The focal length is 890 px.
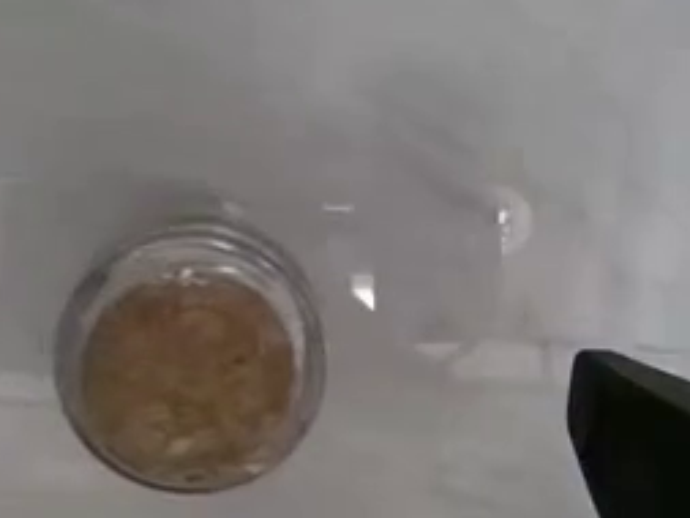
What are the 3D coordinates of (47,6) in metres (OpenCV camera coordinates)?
(-0.059, -0.050, 0.167)

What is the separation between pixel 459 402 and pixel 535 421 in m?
0.016

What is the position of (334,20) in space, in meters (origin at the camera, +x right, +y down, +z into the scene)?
(-0.003, -0.047, 0.175)

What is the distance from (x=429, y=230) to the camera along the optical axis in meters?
0.184

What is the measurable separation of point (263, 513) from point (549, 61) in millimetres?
108

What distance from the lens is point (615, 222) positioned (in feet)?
0.618

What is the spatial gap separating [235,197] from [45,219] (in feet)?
0.128

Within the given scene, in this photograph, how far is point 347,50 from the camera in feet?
0.579

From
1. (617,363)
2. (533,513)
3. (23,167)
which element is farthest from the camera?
(533,513)

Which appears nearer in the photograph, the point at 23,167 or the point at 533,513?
the point at 23,167

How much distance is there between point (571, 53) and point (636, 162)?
0.025m

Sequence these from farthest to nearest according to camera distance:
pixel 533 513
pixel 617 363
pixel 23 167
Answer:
pixel 533 513 > pixel 23 167 > pixel 617 363

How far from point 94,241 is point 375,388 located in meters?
0.065

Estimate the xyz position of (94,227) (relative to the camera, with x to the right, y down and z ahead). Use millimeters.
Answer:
(-51, -6, 174)

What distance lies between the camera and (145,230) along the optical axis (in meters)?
0.176

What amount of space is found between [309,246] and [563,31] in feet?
0.212

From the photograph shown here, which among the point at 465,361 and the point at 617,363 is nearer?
the point at 617,363

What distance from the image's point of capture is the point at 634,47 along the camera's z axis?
18.4 centimetres

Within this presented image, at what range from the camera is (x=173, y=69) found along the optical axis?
0.172 m

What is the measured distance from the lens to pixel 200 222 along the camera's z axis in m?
0.177

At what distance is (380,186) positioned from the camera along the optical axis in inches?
7.13

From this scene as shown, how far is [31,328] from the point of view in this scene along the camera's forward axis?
0.175 m

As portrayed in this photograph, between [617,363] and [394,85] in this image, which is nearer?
[617,363]
